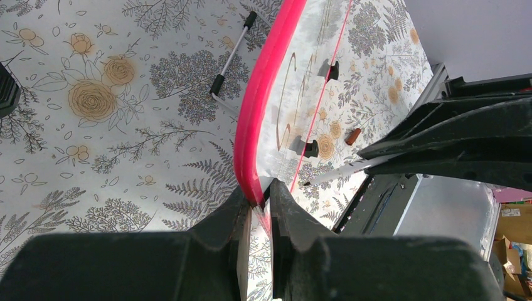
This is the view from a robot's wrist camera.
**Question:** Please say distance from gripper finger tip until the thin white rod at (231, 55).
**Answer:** About 25.6 cm.

